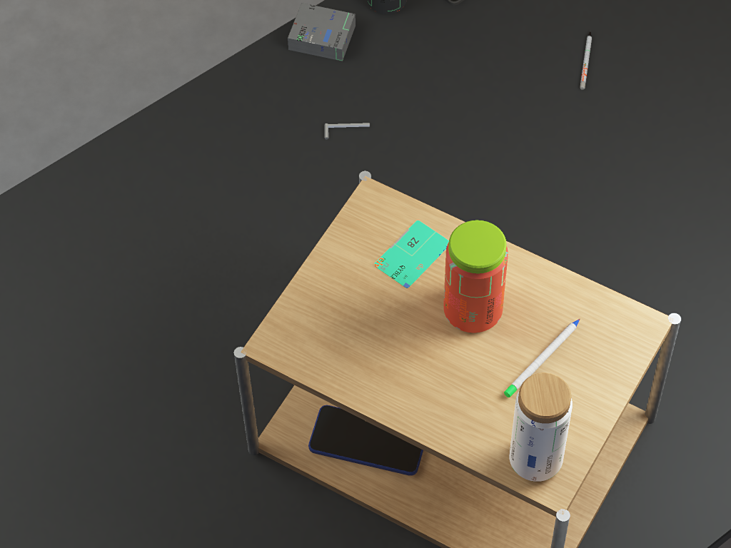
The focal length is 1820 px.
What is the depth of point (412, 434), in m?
2.081
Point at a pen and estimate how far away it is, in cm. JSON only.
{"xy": [541, 358], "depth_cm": 212.2}
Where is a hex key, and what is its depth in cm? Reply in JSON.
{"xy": [343, 125], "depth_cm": 262.9}
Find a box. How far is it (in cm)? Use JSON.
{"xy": [321, 31], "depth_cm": 269.3}
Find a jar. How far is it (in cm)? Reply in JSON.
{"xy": [540, 427], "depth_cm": 193.4}
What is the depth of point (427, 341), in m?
2.147
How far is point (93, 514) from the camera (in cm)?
230.8
